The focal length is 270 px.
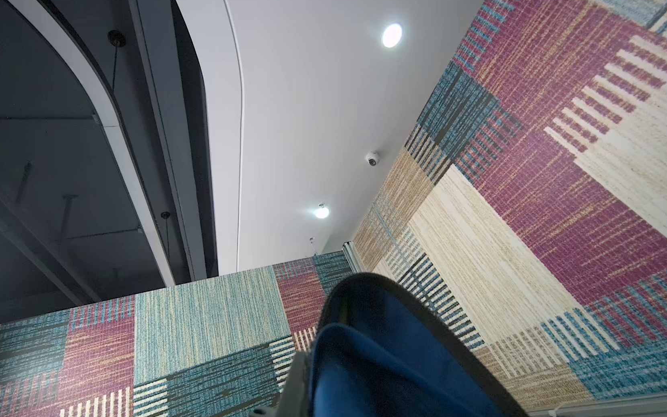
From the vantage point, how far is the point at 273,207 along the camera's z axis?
8.266 ft

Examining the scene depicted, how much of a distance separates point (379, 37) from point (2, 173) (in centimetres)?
316.5

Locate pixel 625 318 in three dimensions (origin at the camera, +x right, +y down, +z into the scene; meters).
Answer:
(0.400, 0.142, 0.402)

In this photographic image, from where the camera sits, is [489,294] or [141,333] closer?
[489,294]

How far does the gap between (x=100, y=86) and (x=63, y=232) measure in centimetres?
241.1

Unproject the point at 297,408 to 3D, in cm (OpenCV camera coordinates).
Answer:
(-0.9, 4.7, 6.7)

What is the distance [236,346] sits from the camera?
2.352 ft

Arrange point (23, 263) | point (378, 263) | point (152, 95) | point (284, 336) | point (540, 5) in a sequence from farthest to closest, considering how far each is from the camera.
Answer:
point (23, 263) → point (152, 95) → point (378, 263) → point (284, 336) → point (540, 5)

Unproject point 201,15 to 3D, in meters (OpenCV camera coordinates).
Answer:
(-0.620, -0.844, 1.246)

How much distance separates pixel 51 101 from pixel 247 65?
1.701 metres

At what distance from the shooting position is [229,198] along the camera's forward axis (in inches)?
86.89

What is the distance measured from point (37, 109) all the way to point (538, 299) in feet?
10.079

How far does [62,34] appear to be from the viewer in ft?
3.494

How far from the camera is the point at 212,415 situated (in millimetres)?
618

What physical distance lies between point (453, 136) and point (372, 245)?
1.364ft

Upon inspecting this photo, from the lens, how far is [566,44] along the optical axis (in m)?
0.411

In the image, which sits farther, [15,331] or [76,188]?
[76,188]

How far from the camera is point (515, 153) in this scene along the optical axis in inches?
19.13

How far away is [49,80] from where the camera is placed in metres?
1.830

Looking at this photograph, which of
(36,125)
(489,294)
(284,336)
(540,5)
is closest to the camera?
(540,5)

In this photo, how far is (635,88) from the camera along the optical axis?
0.364 m

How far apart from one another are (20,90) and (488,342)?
301.4cm

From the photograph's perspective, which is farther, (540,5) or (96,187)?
(96,187)
